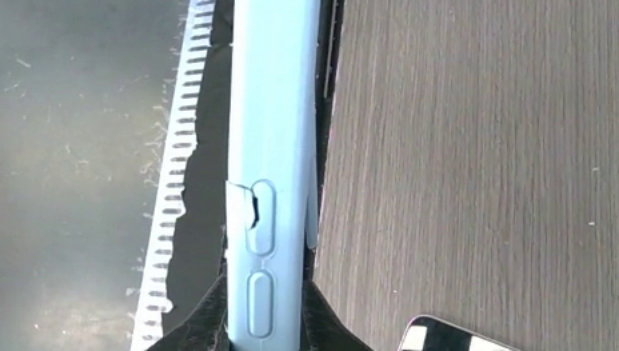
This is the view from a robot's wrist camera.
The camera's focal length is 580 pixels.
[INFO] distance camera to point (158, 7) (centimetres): 53
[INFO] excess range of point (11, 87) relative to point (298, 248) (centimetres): 47
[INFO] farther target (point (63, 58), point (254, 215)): point (63, 58)
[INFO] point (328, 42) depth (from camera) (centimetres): 45
